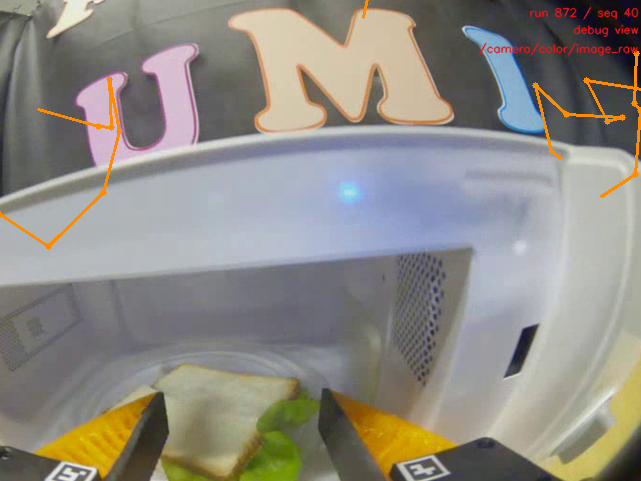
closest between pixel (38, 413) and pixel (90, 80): pixel (38, 413)
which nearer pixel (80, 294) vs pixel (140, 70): pixel (80, 294)
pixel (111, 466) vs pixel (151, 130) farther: pixel (151, 130)
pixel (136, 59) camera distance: 42.2 centimeters
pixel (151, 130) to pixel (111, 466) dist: 55.4 centimeters
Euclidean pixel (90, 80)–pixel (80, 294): 53.7 centimeters
